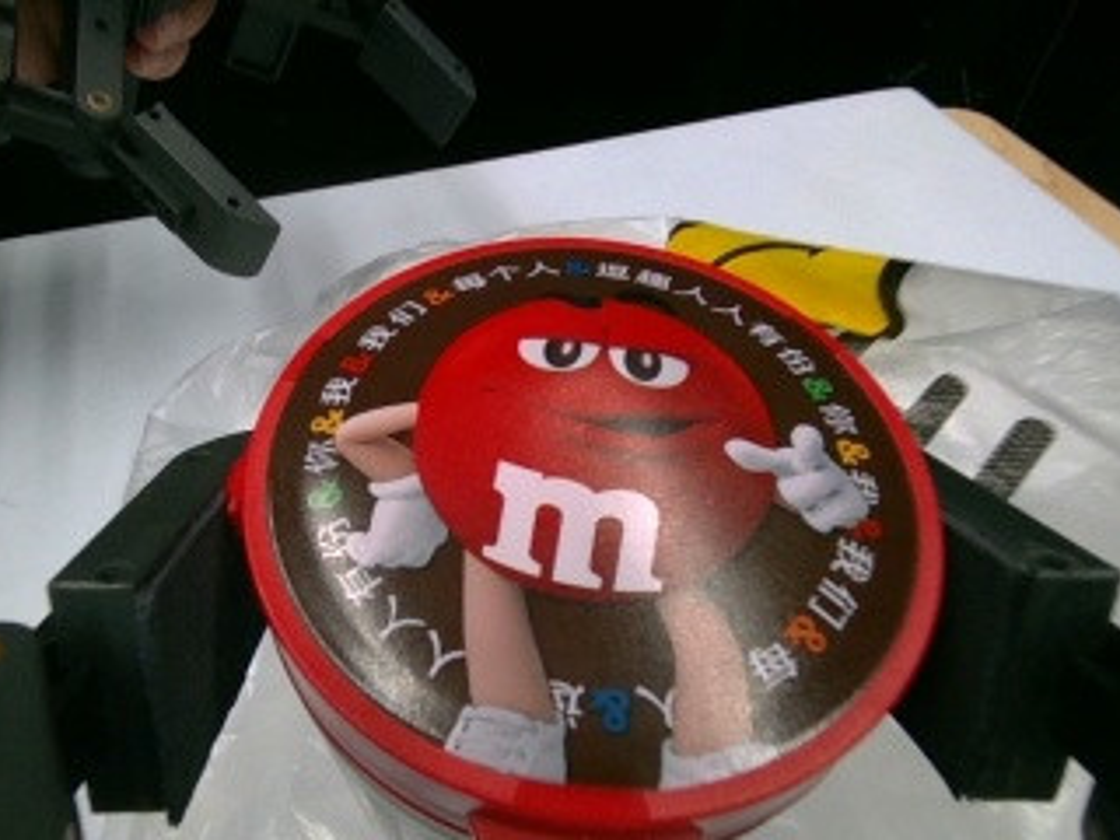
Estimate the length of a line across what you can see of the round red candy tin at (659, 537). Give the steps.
Real size ~ 6.6 cm
Edge pixels: (246, 537), (939, 537)
Apparent size = 939 - 246 = 693 px
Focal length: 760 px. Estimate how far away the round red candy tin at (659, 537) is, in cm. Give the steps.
Depth = focal length * real size / apparent size = 760 * 6.6 / 693 = 7.2 cm
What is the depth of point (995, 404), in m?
0.28
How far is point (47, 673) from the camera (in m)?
0.06
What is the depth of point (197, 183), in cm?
19.0
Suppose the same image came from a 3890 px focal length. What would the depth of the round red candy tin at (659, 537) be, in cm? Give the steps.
Depth = focal length * real size / apparent size = 3890 * 6.6 / 693 = 37.0 cm
